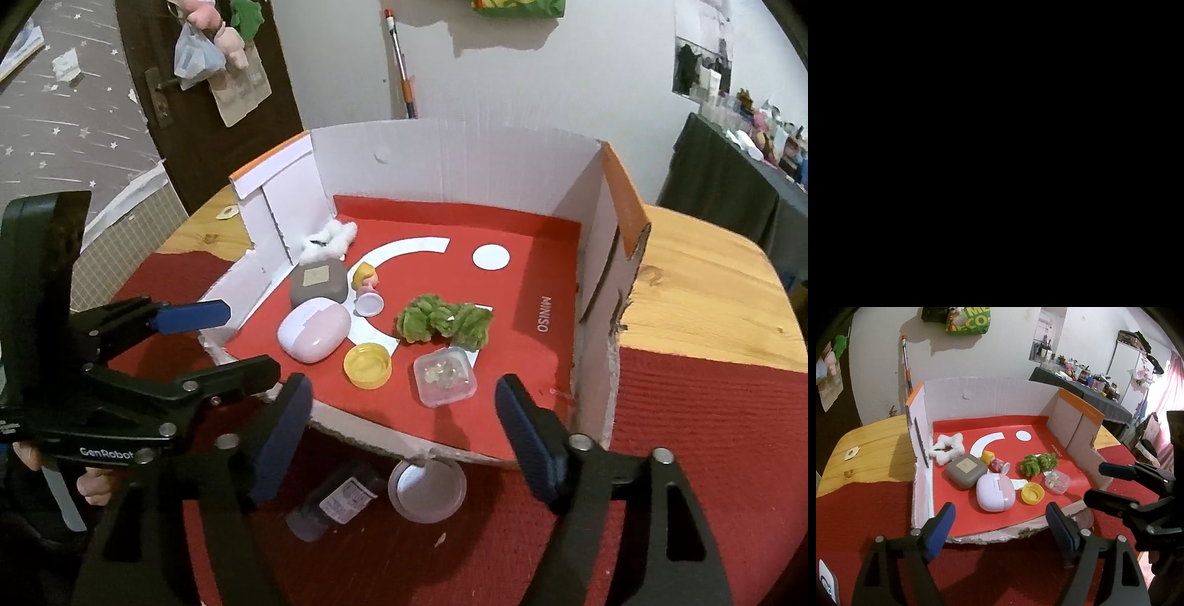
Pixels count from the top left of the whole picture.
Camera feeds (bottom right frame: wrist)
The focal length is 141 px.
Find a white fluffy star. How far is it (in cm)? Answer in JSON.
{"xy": [948, 449], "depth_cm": 21.8}
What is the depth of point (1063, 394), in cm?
25.3
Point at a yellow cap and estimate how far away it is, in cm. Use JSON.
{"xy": [1033, 493], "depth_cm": 18.4}
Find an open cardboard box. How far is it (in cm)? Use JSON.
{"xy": [988, 398], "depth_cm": 24.1}
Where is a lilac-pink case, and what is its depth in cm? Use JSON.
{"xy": [995, 493], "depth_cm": 15.4}
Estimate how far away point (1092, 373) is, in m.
1.229
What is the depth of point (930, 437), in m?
0.231
